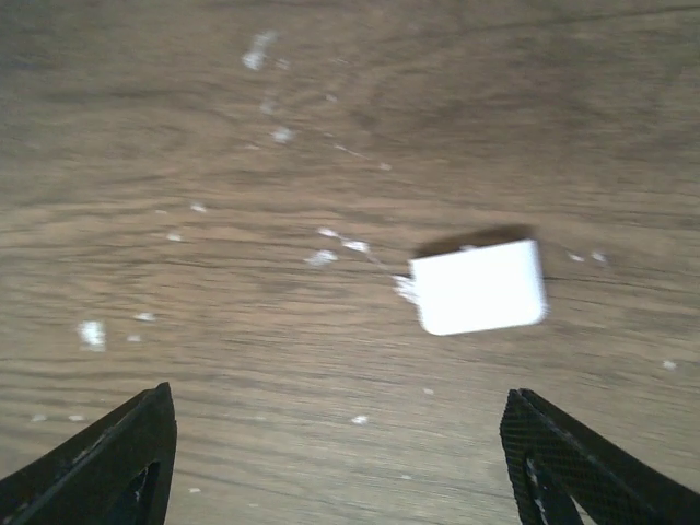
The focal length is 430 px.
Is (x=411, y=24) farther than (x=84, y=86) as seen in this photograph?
No

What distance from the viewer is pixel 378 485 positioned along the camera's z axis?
21.8cm

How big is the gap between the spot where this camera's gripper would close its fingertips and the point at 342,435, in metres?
0.138

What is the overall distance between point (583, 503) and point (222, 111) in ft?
0.752

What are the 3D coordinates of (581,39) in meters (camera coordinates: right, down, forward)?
(0.099, -0.094, 0.179)

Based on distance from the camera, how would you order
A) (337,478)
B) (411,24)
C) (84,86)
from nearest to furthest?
(411,24), (337,478), (84,86)

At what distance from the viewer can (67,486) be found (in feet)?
0.199

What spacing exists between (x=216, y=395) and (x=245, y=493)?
0.192 ft

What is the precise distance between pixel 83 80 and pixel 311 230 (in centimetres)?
17.4

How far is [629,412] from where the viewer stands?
18.2cm

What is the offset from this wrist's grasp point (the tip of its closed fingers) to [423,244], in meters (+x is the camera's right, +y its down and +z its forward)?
(0.035, -0.043, 0.108)

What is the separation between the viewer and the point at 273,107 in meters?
0.222

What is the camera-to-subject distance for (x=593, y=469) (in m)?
0.061

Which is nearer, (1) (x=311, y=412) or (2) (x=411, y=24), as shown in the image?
(2) (x=411, y=24)

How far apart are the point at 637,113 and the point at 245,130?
18.2cm

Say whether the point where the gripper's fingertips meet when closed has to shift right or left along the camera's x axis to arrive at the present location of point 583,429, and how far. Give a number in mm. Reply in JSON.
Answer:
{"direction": "right", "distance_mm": 38}

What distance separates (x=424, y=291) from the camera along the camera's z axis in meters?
0.196

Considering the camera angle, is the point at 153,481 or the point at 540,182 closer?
the point at 153,481

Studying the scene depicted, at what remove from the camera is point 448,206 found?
0.199 meters

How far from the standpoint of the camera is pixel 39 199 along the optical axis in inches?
10.72

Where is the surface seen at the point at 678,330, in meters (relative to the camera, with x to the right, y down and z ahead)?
(0.137, 0.028, 0.175)

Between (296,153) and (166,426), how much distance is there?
0.517 feet

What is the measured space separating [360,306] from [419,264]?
39 millimetres

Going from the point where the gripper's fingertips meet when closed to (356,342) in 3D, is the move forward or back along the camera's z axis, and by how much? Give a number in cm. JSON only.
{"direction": "forward", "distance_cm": 12.1}

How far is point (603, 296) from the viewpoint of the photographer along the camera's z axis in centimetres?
18.2

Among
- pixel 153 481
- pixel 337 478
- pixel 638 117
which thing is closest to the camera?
pixel 153 481

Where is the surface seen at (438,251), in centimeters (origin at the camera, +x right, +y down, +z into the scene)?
(4.3, -0.5, 20.2)
